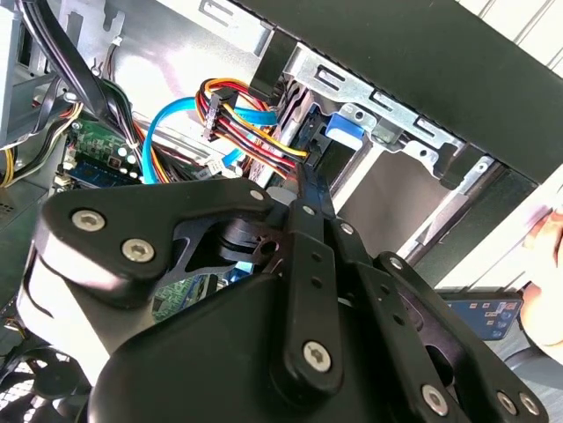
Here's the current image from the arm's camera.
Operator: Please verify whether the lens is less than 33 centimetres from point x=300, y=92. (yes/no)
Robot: yes
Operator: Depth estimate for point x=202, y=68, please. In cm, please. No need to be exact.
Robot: About 29 centimetres.
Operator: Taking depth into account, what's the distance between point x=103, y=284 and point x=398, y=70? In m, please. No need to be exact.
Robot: 0.12 metres or so.
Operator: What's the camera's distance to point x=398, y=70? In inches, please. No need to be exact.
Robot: About 5 inches from the camera.
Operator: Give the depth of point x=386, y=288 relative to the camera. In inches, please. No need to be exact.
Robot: It's about 4 inches away.
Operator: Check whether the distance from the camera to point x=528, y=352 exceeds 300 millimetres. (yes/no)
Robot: yes
